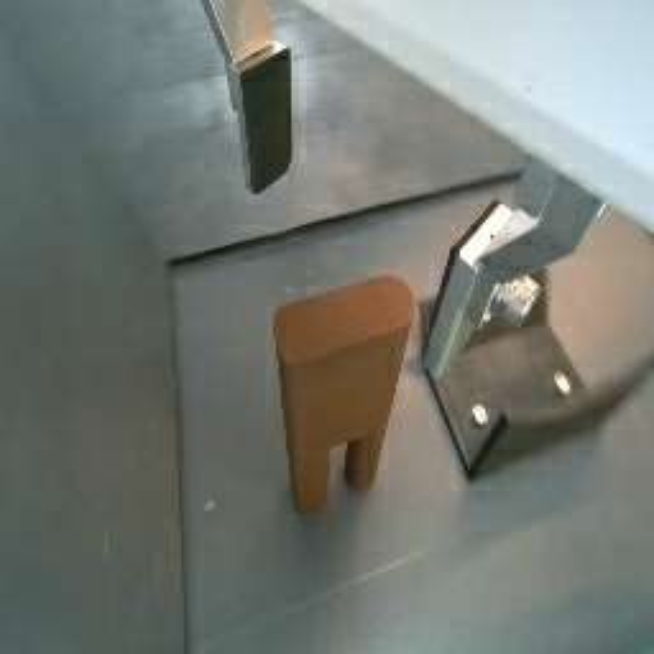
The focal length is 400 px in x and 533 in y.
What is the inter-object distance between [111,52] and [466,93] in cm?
39.7

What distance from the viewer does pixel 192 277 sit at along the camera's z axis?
387mm

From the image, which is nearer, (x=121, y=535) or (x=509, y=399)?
(x=121, y=535)

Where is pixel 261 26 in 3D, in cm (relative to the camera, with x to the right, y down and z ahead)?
(-2.0, -7.9, 13.8)

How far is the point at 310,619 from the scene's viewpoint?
0.840 feet

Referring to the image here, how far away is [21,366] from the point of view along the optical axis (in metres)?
0.237

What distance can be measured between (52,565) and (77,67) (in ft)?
1.045

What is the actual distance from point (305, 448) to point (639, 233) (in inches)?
16.40

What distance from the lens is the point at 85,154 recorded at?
0.357m

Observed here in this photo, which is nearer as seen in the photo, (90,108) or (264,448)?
(264,448)

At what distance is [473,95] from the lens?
0.070m

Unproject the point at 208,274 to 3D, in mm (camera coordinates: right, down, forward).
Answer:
(-108, -40, 389)

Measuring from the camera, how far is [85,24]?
0.369 metres

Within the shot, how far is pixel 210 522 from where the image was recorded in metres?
0.284

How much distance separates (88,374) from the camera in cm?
26.9

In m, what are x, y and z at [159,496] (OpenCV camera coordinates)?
(-0.109, 0.085, 0.271)

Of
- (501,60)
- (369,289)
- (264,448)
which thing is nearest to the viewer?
(501,60)

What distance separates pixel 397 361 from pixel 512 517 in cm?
16.6

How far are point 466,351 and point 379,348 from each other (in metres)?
0.191

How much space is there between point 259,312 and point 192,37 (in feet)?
0.677

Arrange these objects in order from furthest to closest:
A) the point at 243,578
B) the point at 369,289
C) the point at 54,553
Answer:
the point at 243,578, the point at 54,553, the point at 369,289

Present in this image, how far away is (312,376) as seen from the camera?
0.176m

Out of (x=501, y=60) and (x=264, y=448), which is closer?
(x=501, y=60)
